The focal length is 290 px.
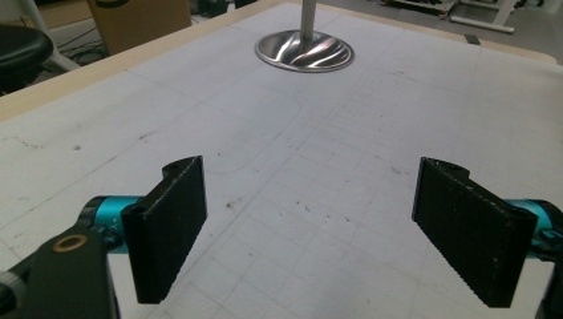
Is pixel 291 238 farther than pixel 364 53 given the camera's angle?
No

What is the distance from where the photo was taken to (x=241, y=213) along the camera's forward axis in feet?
0.71

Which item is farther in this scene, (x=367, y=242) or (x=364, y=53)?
(x=364, y=53)

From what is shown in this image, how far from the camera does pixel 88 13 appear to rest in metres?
2.20

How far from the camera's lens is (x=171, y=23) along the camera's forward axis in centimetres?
172.3

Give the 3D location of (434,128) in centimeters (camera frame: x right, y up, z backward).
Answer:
(16.4, 3.4, -30.7)

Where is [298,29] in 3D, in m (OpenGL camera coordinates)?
(0.026, 0.209, -0.464)

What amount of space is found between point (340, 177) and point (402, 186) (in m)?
0.05

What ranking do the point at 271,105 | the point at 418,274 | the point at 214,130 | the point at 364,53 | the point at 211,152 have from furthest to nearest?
1. the point at 364,53
2. the point at 271,105
3. the point at 214,130
4. the point at 211,152
5. the point at 418,274

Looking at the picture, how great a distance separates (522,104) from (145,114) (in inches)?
17.52

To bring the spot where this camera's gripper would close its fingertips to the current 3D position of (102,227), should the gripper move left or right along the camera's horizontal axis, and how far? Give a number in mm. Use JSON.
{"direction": "left", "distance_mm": 56}

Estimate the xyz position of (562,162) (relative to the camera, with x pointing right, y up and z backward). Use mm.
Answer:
(270, -3, -276)

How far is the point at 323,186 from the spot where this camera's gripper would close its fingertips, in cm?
12.9

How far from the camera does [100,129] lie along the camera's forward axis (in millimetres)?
279

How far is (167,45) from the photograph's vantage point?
43.4cm

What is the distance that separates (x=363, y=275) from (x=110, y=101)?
30.6cm

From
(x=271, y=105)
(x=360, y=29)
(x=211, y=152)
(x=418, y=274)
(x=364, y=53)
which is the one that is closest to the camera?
(x=418, y=274)

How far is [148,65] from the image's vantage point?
14.96 inches

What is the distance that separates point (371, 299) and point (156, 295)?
5.68 inches

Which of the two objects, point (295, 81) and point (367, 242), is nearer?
point (367, 242)

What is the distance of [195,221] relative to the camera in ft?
0.30

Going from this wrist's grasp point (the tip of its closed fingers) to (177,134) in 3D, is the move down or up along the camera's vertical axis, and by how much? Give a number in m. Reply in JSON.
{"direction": "up", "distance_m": 0.031}

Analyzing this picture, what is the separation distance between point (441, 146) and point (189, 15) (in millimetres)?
1837

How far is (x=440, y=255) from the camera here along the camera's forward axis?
0.647 feet

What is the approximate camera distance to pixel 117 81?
347mm

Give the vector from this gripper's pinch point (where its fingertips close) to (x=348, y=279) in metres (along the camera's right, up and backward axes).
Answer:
(0.033, -0.069, -0.069)

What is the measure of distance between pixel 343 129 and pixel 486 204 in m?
0.23
